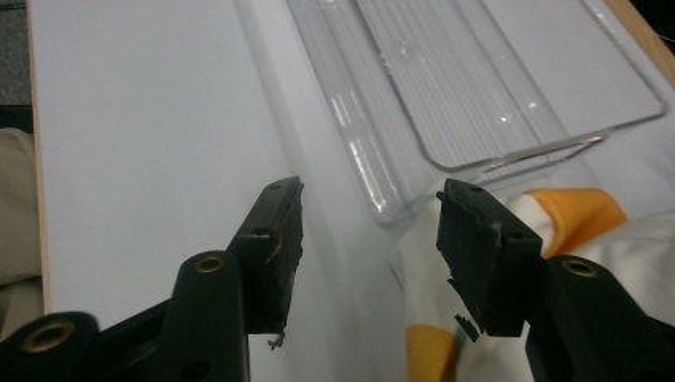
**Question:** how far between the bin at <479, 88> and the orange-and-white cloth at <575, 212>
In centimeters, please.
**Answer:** About 13.5 cm apart.

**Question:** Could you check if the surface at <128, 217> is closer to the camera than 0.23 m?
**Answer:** yep

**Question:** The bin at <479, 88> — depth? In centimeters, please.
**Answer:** That's 27.4 cm.

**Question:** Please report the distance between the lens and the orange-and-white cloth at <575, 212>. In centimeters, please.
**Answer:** Roughly 17.6 cm.

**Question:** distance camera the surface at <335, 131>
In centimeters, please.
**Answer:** The camera is 22.9 cm from the surface at <335, 131>.

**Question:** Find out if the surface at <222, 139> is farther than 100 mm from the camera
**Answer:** yep

